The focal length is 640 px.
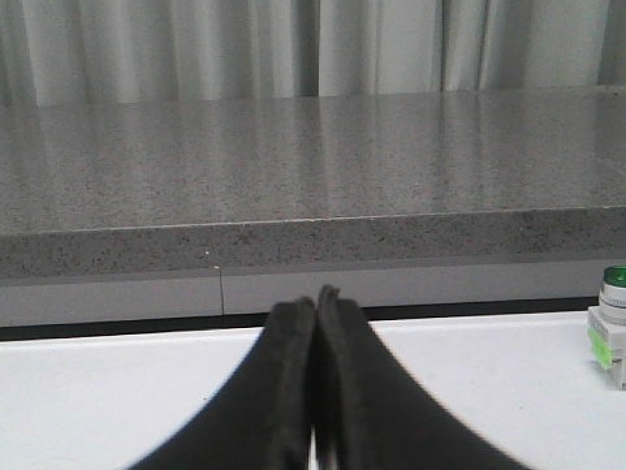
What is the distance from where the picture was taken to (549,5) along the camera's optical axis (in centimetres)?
111.3

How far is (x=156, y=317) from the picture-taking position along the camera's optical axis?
55.7cm

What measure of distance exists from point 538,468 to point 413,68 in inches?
32.68

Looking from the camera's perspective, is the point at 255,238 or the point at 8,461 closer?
the point at 8,461

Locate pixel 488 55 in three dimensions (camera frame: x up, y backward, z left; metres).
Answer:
(0.313, -1.098, -0.306)

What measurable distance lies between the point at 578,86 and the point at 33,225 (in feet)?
3.037

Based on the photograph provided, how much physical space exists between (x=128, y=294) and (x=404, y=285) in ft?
0.769

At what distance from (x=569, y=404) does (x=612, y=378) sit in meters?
0.041

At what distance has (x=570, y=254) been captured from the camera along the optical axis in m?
0.532

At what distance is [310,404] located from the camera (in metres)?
0.104

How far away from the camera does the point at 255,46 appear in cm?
111.2

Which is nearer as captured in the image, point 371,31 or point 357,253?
point 357,253

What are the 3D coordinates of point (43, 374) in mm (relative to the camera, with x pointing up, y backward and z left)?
(-106, -498, 205)

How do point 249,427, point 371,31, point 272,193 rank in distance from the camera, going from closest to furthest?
1. point 249,427
2. point 272,193
3. point 371,31

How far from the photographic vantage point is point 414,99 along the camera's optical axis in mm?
1047

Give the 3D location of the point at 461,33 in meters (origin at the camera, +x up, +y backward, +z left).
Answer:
(0.345, -1.076, -0.254)

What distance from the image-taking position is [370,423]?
0.077 metres

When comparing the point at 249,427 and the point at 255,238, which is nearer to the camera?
the point at 249,427

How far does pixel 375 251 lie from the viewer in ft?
1.722

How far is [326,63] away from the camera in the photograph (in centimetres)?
108.8

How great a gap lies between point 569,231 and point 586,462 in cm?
19.7

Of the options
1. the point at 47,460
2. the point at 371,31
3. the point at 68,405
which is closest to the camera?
the point at 47,460

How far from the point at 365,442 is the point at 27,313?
0.535 meters
